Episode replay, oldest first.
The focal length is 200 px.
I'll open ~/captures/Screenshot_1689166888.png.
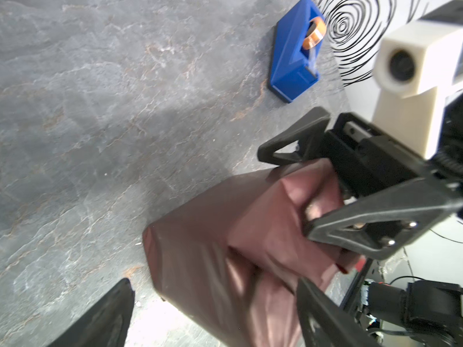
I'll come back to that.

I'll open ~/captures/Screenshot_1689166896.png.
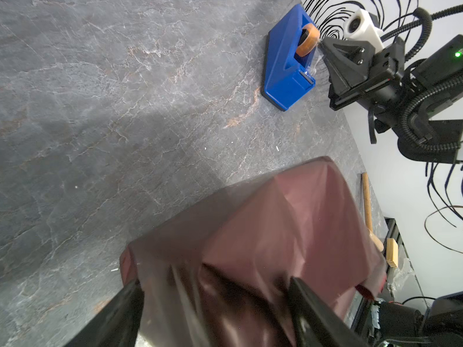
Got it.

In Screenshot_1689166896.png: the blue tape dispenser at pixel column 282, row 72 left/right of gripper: Right.
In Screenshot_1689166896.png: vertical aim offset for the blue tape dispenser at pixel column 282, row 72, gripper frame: Up by 83 millimeters.
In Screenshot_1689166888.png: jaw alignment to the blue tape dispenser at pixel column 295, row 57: Right by 130 millimeters / up by 103 millimeters.
